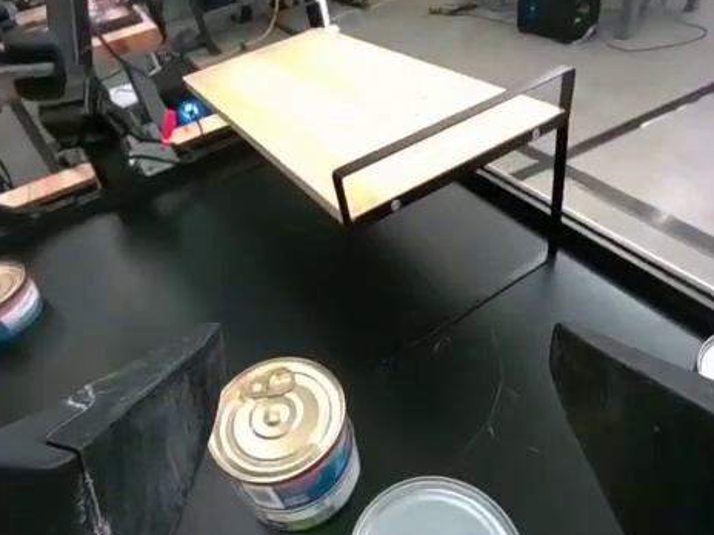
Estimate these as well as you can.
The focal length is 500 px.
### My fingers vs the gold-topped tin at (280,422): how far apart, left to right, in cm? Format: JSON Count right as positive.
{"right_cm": -5.4}

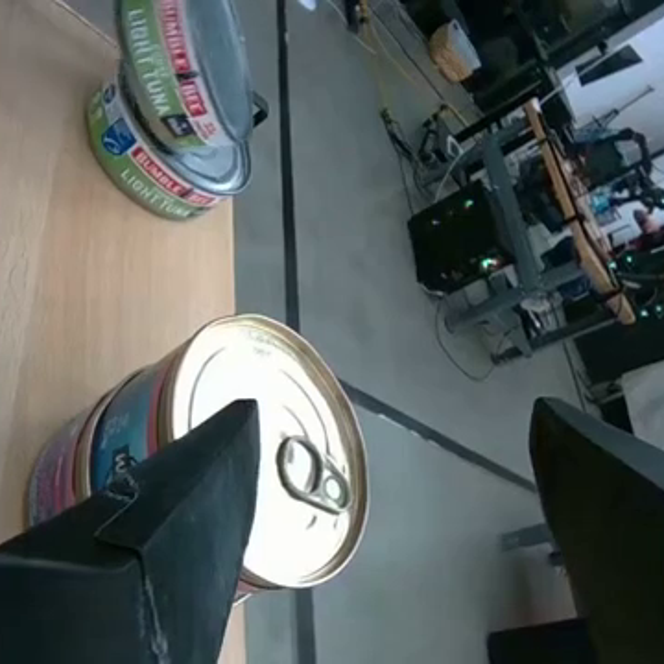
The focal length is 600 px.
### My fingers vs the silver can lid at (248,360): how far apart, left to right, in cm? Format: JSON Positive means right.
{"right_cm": -4.4}

